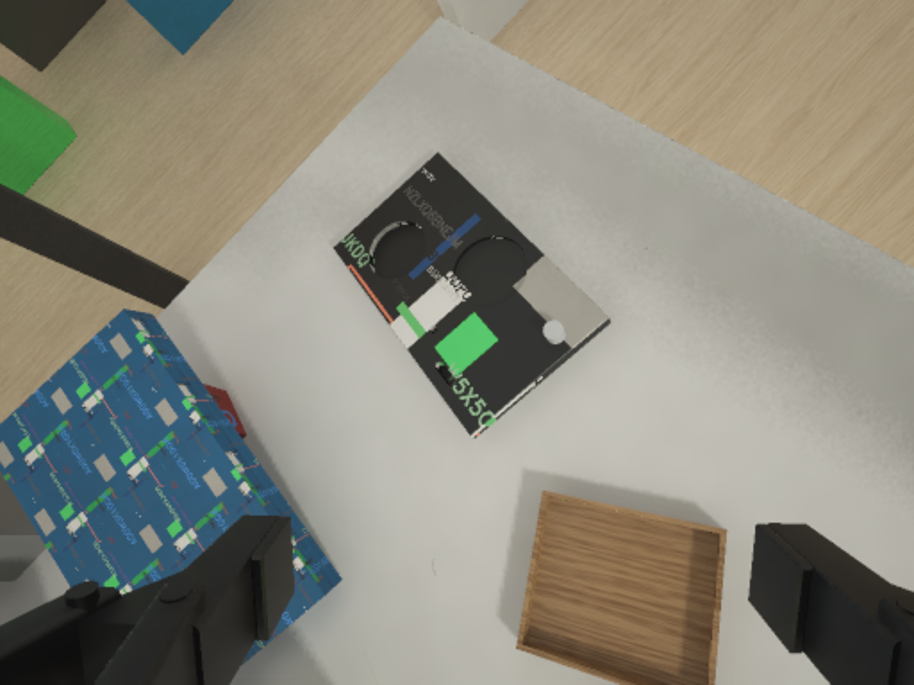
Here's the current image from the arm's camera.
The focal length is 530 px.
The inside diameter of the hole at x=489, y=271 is 4.9 cm.
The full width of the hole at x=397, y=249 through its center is 4.4 cm.
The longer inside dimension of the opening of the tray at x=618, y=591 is 8.0 cm.
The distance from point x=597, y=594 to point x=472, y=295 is 17.8 cm.
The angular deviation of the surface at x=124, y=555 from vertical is 72 degrees.
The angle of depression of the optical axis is 61 degrees.
